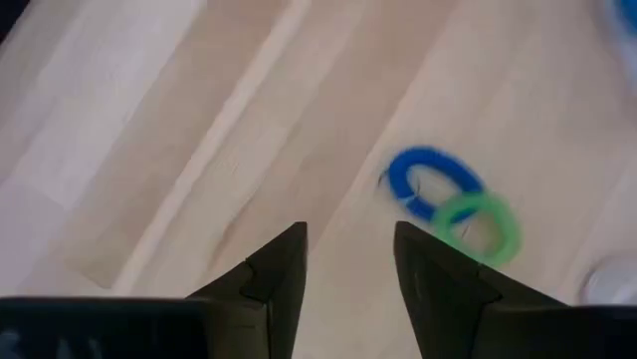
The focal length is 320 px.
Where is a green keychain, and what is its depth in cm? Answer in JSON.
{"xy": [483, 202], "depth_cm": 18.1}
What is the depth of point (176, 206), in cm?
19.8
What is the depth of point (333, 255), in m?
0.194
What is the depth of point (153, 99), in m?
0.204
